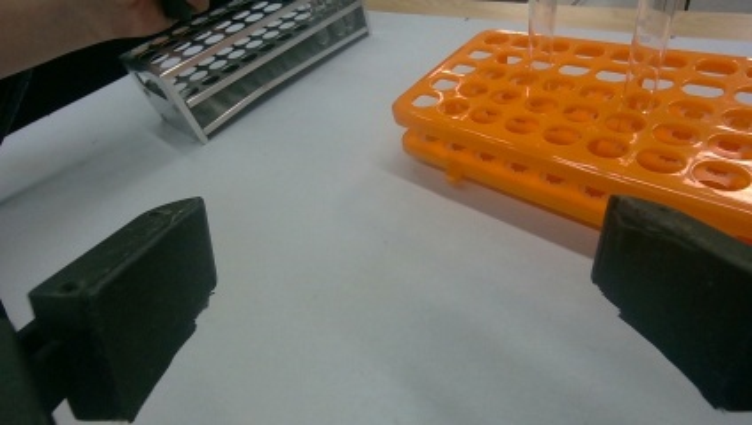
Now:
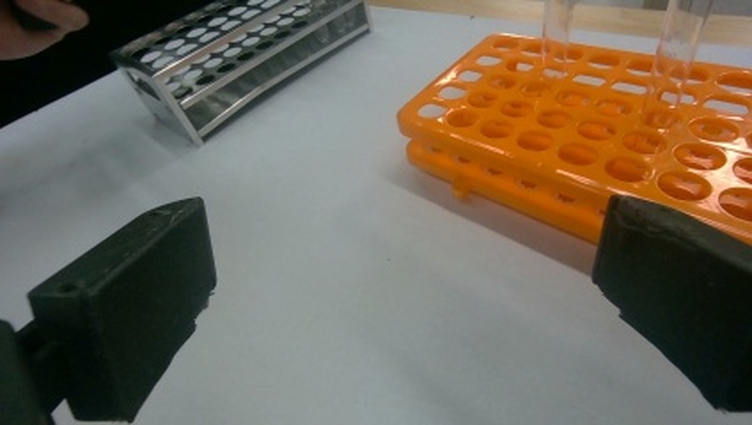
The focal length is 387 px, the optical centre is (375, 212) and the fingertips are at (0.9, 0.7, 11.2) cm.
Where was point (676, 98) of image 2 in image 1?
[654, 83]
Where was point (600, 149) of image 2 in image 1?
[583, 130]
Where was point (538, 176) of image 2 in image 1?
[527, 158]
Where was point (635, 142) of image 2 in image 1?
[618, 124]
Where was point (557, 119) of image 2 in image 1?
[544, 105]
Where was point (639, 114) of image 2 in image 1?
[621, 98]
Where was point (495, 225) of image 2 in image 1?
[488, 209]
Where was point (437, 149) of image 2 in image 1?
[431, 138]
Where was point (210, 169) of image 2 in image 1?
[213, 165]
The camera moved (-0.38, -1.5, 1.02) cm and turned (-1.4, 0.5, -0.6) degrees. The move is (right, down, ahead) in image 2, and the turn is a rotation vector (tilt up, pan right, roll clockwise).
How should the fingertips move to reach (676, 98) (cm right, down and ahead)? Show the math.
Same point in image 1: (654, 83)
Lens distortion: small
Without the rotation = (654, 83) rotated by (1.4, -0.5, 0.6) degrees = (653, 76)
Shift in x = 653 − 676 = -23 px
Pixels from centre = 653 − 375 = 278 px
Depth = (focal length × move right − pixels from centre × move ahead) ÷ shift = (387 × (-0.38) − 278 × 1.02) ÷ (-23) = (-147.06 − 283.56) ÷ (-23) = -430.62 ÷ (-23) = 18.7 cm
Right of the camera ≈ 14.7 cm
Down from the camera ≈ -5.6 cm
From the fingertips = (right, down, depth) − fingertips = (14.7, -5.6, 18.7) − (0.9, 0.7, 11.2) = (13.8, -6.3, 7.5) cm
Would closing now pinch that exact spot? no
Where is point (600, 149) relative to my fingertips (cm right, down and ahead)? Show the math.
Same point in image 1: (583, 130)
Lens distortion: small
Without the rotation = (583, 130) rotated by (1.4, -0.5, 0.6) degrees = (581, 123)
Shift in y = 123 − 149 = -26 px
Pixels from centre = 123 − 212 = -89 px
Depth = (focal length × move down − pixels from centre × move ahead) ÷ shift = (387 × (-1.5) − (-89) × 1.02) ÷ (-26) = (-580.5 − (-90.78)) ÷ (-26) = -489.72 ÷ (-26) = 18.8 cm
Right of the camera = (x − centre x) × depth ÷ focal length = (600 − 375) × 18.8 ÷ 387 = 10.9 cm
Down from the camera = (y − centre y) × depth ÷ focal length = (149 − 212) × 18.8 ÷ 387 = -3.1 cm
From the fingertips = (right, down, depth) − fingertips = (10.9, -3.1, 18.8) − (0.9, 0.7, 11.2) = (10.0, -3.8, 7.6) cm
Would closing now pinch that exact spot? no
